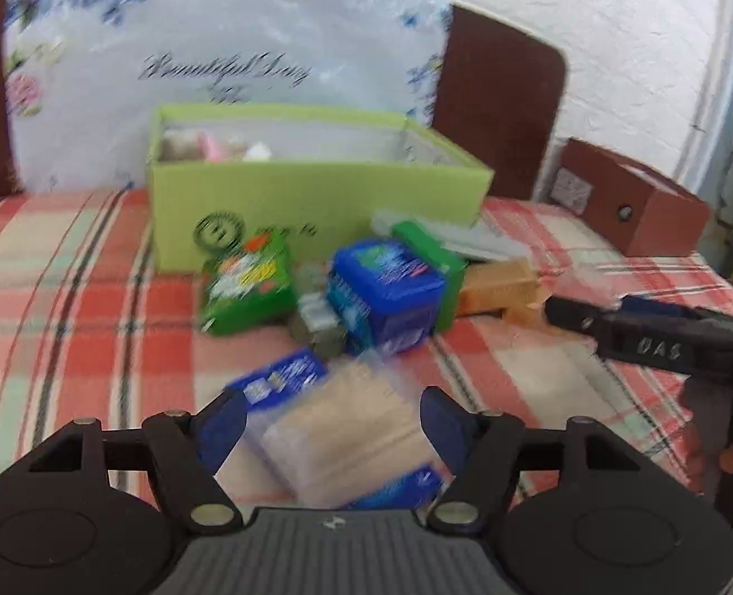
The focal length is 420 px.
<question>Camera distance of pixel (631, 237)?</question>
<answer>about 48.3 cm</answer>
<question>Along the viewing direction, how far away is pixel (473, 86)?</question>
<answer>about 45.5 cm</answer>
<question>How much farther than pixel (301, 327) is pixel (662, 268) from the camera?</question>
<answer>about 26.8 cm</answer>
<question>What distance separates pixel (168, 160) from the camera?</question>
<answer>about 27.3 cm</answer>
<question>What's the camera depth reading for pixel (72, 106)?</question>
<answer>about 30.9 cm</answer>
